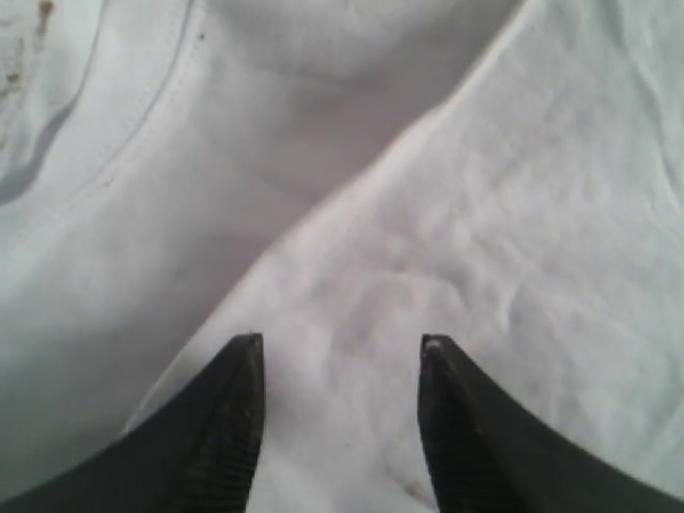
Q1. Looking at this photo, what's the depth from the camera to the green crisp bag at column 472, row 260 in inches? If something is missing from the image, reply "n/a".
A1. n/a

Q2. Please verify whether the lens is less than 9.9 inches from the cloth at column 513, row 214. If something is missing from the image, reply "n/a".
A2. Yes

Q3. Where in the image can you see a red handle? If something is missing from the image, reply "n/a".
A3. n/a

